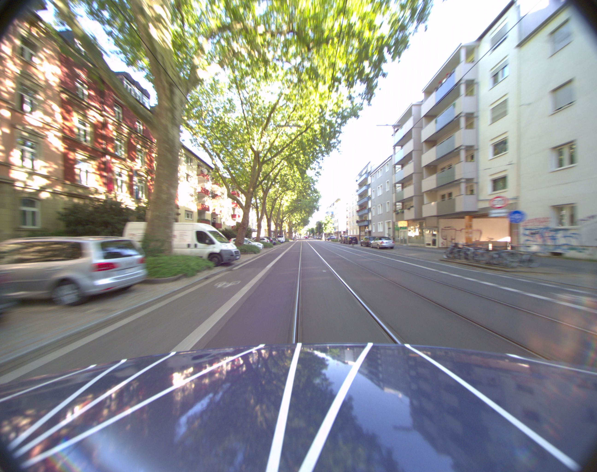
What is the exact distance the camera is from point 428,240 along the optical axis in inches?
980

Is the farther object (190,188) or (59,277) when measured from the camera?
(190,188)

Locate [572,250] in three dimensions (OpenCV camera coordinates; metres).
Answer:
(15.02, 0.68, 11.56)

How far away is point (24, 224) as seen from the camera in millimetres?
13446

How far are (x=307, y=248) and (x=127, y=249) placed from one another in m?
21.9

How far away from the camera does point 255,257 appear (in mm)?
18074

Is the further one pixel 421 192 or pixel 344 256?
pixel 421 192

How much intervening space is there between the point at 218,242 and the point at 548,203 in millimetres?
19548

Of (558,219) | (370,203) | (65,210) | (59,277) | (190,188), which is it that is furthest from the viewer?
(370,203)

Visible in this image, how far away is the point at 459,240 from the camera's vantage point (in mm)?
22954

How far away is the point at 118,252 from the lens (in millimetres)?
5620

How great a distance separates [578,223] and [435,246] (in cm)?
1438

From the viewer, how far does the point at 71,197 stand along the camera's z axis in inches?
610

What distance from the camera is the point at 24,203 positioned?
528 inches

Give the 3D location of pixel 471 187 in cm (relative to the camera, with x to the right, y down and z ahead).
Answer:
(1533, -457, 1866)

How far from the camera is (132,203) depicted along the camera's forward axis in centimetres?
2068

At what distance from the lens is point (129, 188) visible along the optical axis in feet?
67.0

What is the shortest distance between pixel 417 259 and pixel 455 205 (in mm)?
7287

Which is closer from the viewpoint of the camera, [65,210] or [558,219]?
[558,219]

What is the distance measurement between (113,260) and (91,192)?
14427 millimetres

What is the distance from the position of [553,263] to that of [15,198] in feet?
102

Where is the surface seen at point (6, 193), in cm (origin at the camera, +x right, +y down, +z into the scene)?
(-1633, -248, 1168)

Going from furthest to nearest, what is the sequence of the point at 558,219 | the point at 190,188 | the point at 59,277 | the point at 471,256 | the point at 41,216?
1. the point at 190,188
2. the point at 41,216
3. the point at 558,219
4. the point at 471,256
5. the point at 59,277
